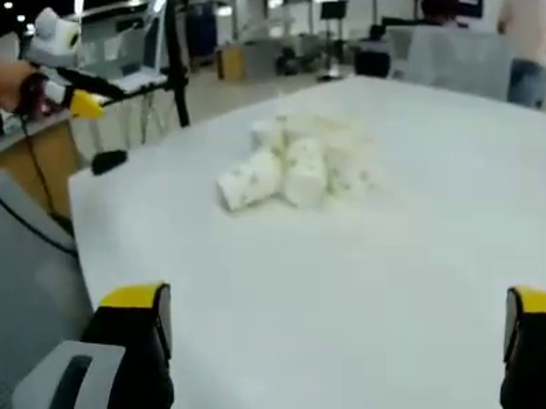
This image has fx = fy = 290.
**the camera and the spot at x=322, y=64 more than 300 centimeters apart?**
Yes.

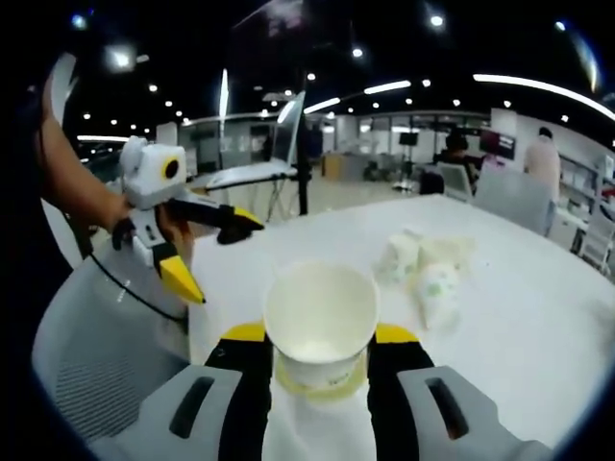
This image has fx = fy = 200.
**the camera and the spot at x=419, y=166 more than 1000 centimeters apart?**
No.

